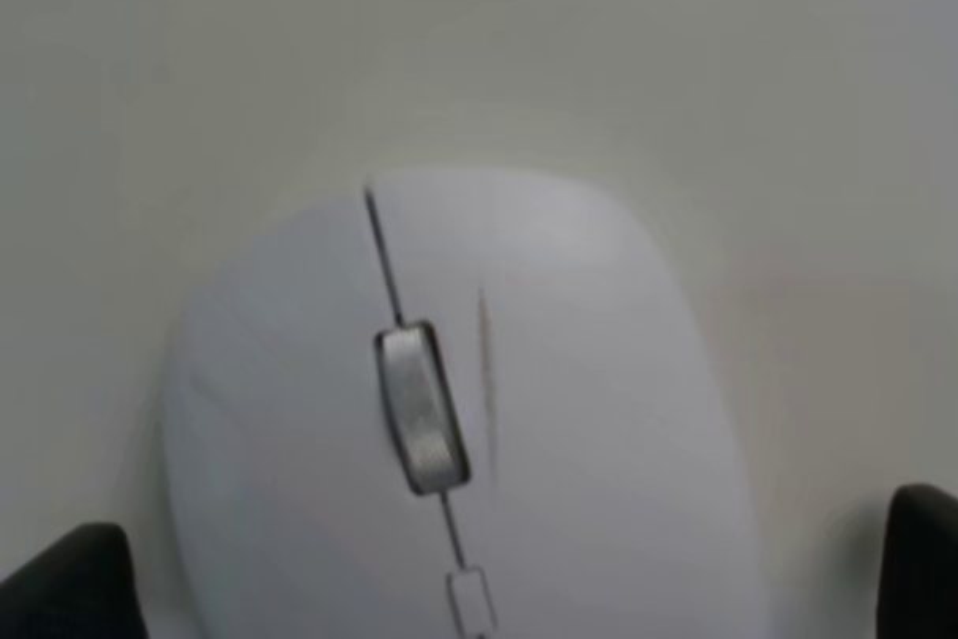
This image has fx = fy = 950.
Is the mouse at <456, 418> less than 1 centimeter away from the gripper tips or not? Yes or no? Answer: No.
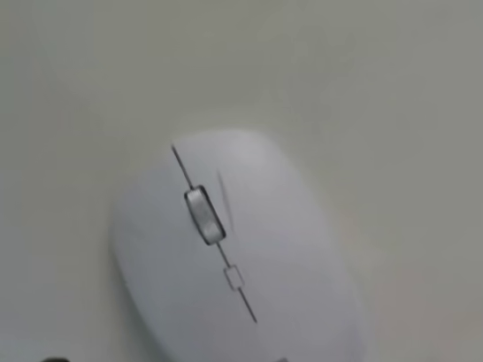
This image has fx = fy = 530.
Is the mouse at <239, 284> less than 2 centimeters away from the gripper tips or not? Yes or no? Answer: No.
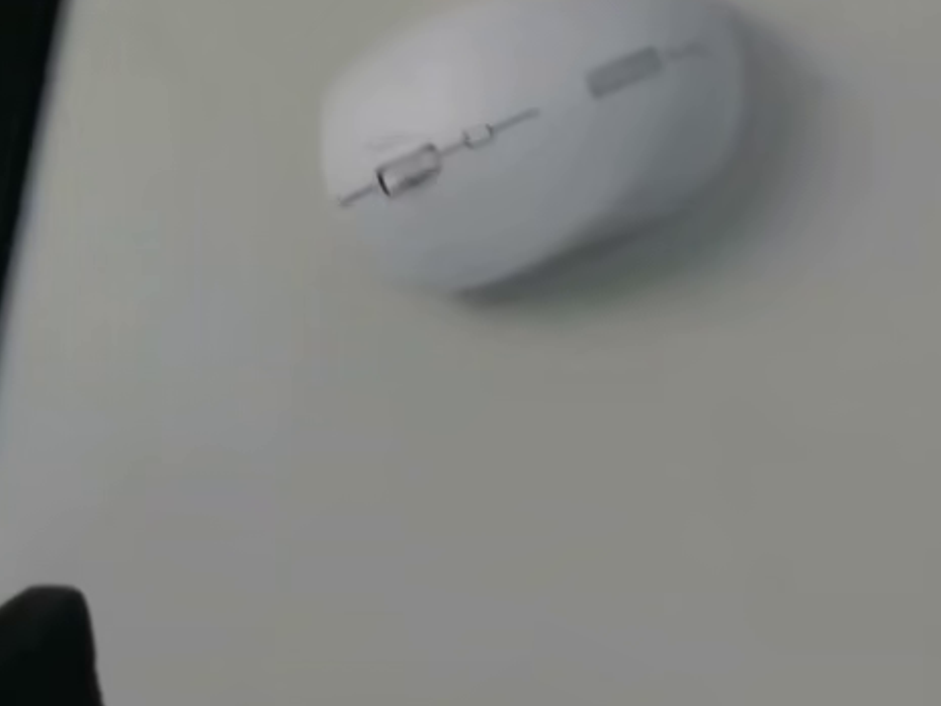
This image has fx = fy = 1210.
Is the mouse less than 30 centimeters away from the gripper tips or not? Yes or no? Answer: Yes.
